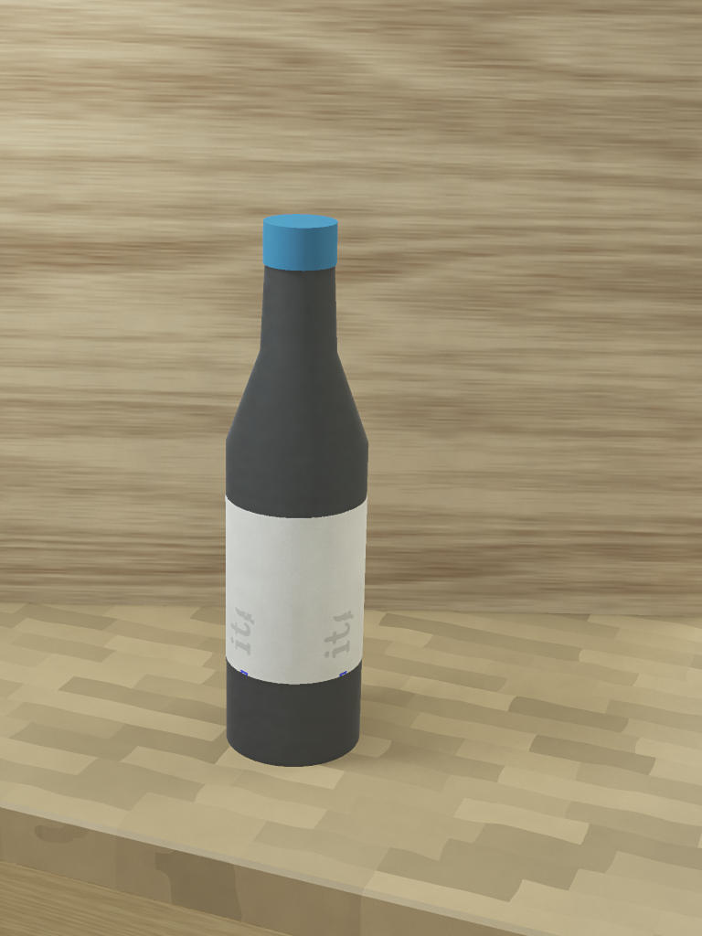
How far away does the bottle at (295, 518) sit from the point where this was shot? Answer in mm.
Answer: 633mm.
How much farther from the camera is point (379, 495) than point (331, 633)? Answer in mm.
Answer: 148mm.
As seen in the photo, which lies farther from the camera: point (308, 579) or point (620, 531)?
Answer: Point (620, 531).
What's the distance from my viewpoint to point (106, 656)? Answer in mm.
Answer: 767mm.
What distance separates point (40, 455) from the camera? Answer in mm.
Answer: 795mm.
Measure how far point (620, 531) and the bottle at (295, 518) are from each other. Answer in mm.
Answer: 242mm.
